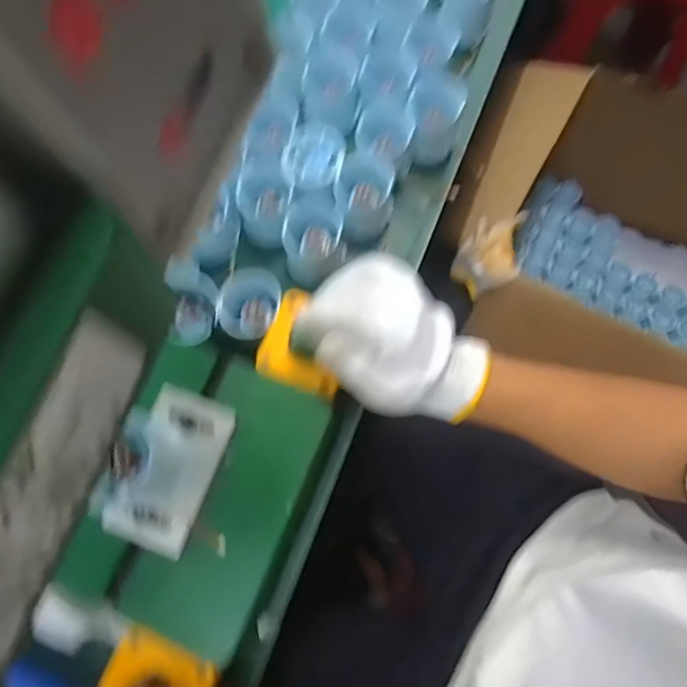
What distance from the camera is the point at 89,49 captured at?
99 mm

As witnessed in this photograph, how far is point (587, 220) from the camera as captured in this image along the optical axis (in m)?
1.179

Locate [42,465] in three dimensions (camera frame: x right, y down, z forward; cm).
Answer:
(-6.2, 2.5, 10.5)

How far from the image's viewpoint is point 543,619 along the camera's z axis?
41.2 centimetres

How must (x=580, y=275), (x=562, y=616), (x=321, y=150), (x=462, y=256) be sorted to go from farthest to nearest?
(x=580, y=275)
(x=462, y=256)
(x=321, y=150)
(x=562, y=616)

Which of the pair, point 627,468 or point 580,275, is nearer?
point 627,468

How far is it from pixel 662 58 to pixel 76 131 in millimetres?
1935

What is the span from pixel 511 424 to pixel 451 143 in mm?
281

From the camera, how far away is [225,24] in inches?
5.86

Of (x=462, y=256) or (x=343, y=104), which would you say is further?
(x=462, y=256)

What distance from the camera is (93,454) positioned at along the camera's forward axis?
123 millimetres

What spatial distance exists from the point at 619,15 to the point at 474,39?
1384 mm

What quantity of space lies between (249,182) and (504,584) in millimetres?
444

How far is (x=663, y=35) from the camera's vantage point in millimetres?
1473

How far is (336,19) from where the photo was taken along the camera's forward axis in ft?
1.670

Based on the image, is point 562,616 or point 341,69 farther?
point 341,69

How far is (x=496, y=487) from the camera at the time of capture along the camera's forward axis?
56.3 centimetres

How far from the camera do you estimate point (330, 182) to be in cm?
46.5

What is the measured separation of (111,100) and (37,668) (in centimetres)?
42.8

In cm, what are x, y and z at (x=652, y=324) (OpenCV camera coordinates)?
(66.2, -4.1, 109.1)

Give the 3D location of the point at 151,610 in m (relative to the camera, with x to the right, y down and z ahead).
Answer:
(-0.132, 0.184, 0.350)

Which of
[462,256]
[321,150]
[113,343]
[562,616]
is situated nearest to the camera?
[113,343]

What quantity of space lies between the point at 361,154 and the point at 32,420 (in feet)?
1.414
